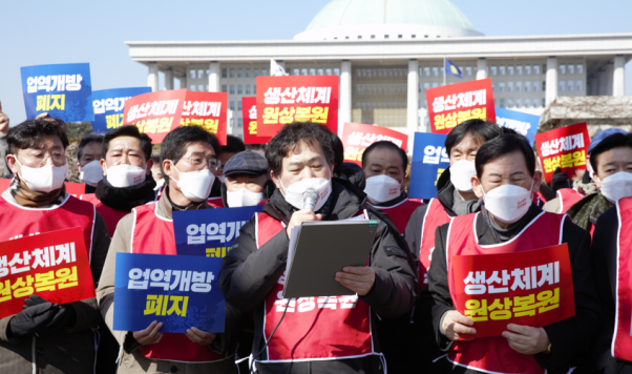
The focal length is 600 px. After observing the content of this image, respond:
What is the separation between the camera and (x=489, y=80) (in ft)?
24.5

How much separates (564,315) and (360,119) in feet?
230

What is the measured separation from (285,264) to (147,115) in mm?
5833

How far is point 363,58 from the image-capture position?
67.8m

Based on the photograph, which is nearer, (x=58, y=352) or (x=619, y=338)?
(x=619, y=338)

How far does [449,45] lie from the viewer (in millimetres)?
67858

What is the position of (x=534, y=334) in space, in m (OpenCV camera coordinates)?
(0.99, 0.67, 2.72)

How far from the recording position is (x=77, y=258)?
10.7ft

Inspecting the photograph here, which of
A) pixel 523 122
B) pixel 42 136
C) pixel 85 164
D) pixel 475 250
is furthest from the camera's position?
pixel 523 122

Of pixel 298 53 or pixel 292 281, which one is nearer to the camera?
pixel 292 281

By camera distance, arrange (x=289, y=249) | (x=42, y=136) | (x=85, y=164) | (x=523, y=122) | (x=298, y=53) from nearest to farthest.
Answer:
(x=289, y=249)
(x=42, y=136)
(x=85, y=164)
(x=523, y=122)
(x=298, y=53)

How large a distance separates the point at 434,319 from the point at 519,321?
400mm

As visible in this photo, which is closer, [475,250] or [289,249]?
[289,249]

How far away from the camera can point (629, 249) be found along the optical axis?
283cm

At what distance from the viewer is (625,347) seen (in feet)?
9.12

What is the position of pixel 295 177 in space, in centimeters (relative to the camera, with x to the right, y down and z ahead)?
(-10, -5, 287)

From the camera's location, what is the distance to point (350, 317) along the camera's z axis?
2.76 metres

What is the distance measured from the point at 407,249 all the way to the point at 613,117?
1089 inches

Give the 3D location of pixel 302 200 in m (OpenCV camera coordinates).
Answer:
(-0.06, 0.06, 2.82)

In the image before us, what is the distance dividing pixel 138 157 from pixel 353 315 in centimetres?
272

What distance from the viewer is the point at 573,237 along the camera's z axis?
290 cm

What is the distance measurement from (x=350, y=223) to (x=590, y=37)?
72.4 metres

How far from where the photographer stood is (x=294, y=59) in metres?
67.9
